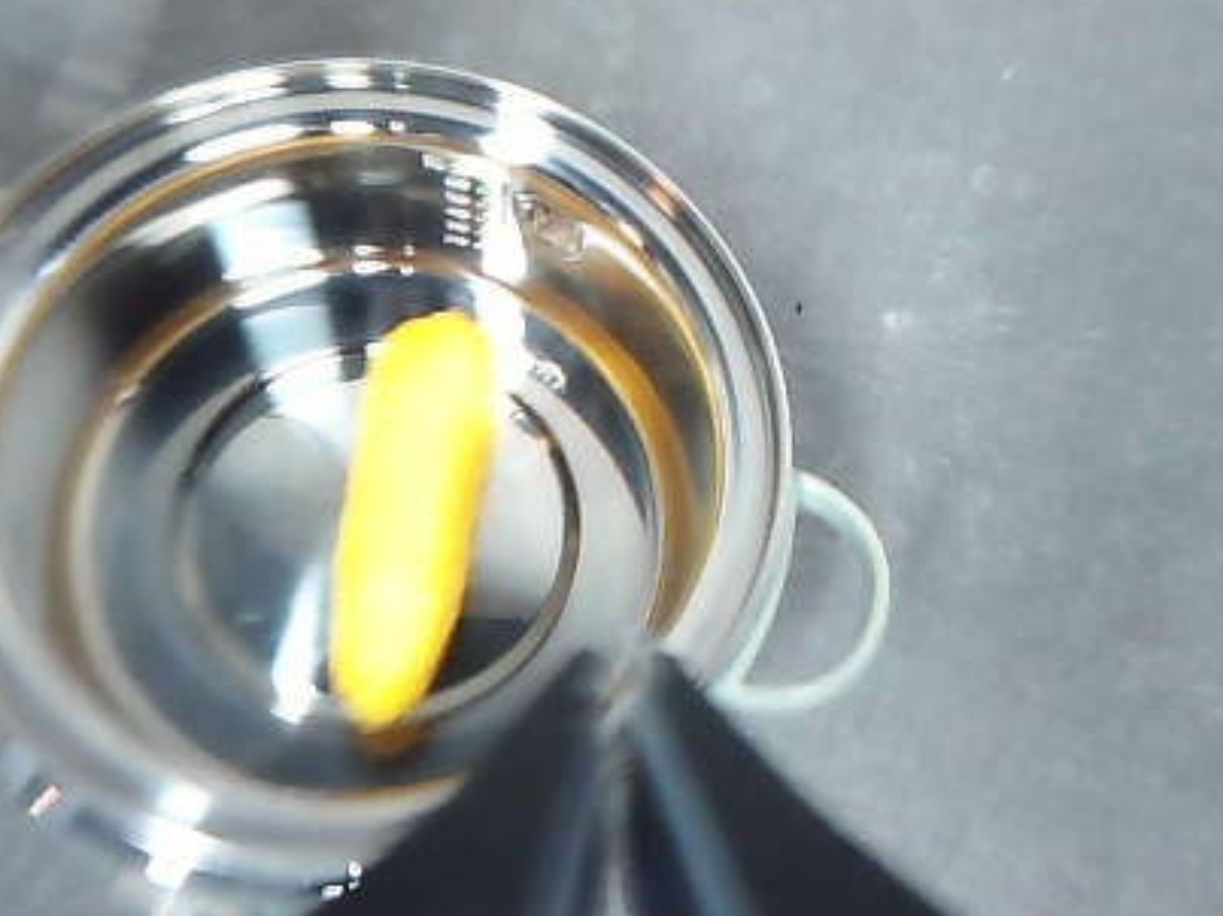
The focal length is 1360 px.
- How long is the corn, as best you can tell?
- 0.142 m
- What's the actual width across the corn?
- 0.042 m
